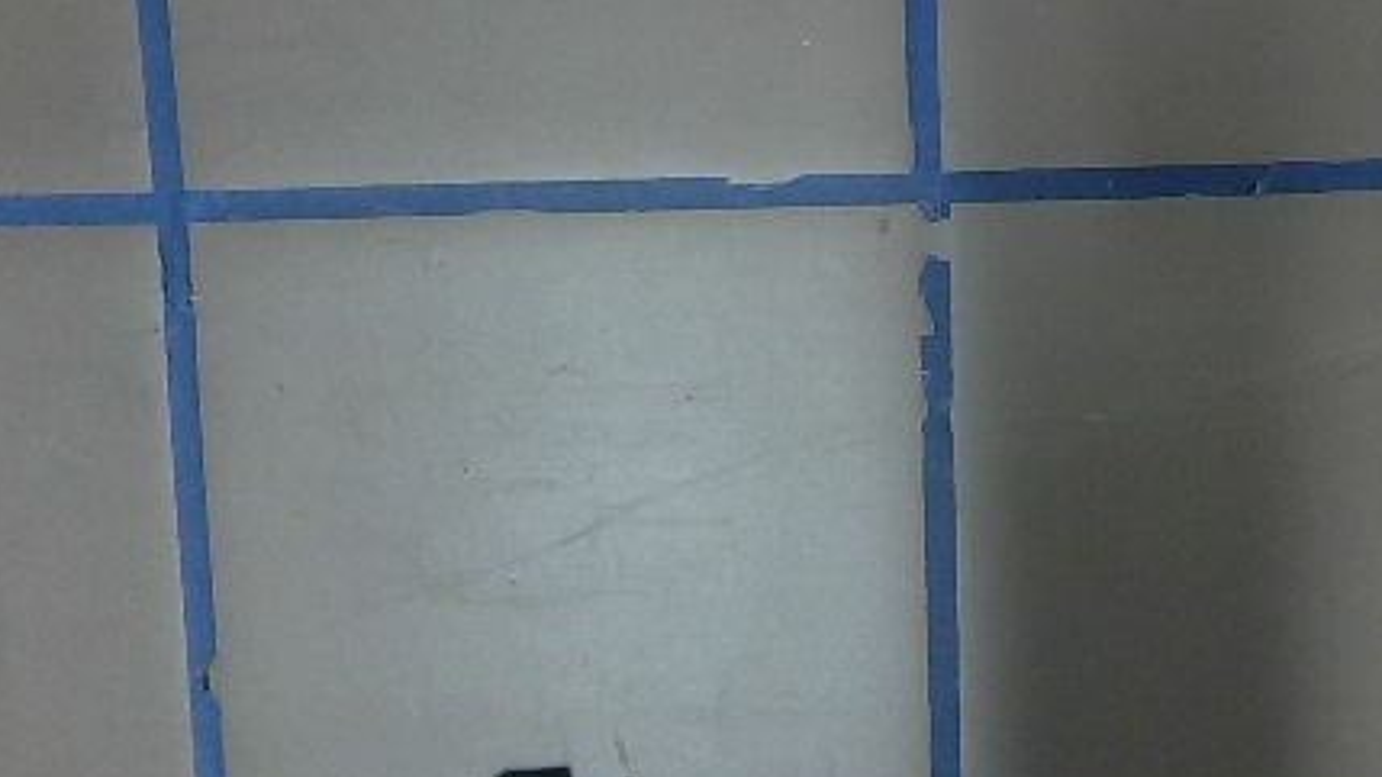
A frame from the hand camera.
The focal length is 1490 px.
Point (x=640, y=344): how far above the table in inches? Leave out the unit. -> 0.0
